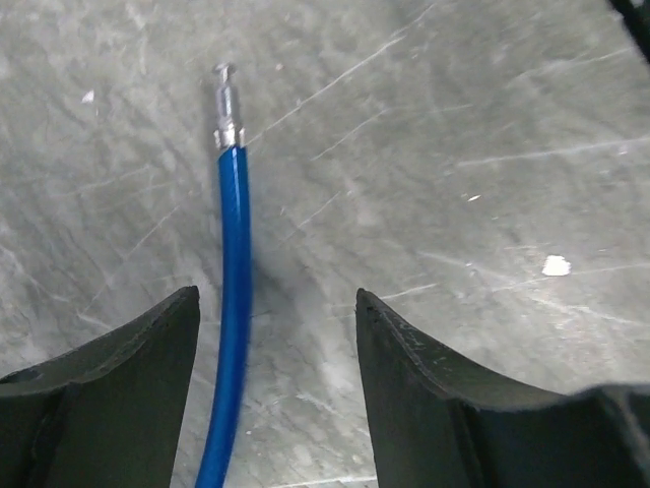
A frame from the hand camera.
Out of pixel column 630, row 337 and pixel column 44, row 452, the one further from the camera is pixel column 630, row 337.
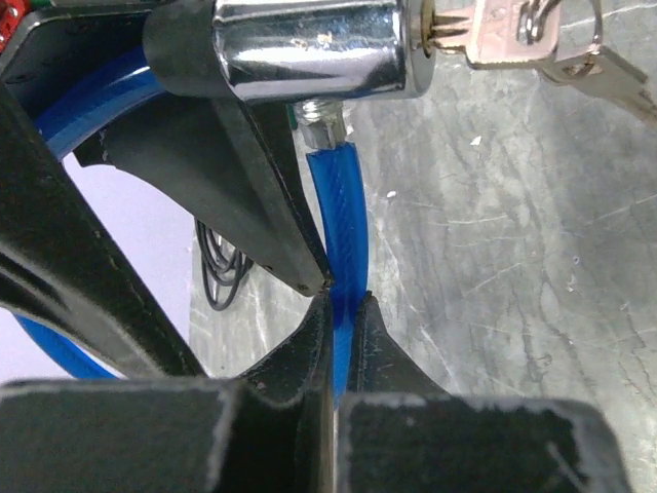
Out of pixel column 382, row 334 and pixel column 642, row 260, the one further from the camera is pixel column 642, row 260.
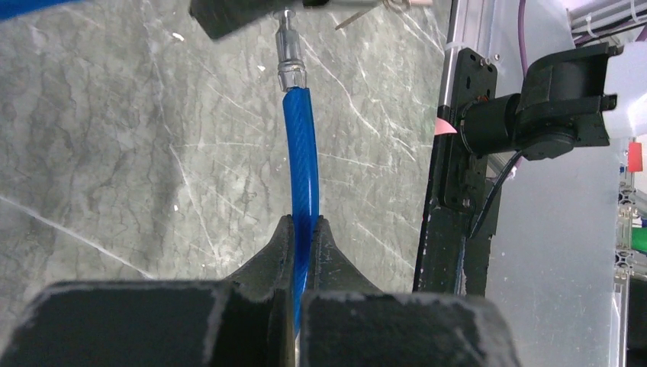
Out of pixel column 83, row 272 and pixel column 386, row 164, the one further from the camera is pixel column 386, row 164.
